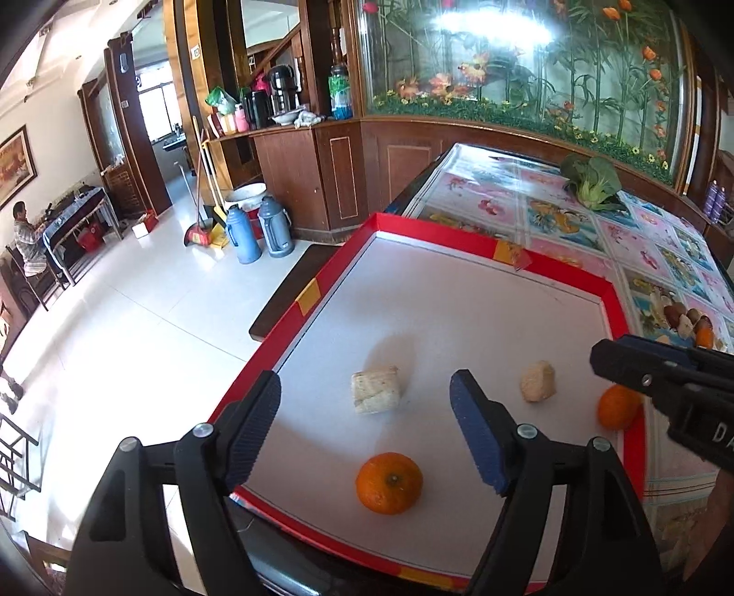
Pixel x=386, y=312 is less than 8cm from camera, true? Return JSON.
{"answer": false}
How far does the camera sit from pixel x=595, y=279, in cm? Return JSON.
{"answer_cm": 20.0}
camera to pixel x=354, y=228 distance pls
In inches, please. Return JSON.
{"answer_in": 61.9}
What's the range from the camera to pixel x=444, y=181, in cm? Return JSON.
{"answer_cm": 39.9}
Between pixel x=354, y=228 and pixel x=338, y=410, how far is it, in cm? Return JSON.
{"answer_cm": 149.6}
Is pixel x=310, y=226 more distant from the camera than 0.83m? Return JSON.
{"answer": true}
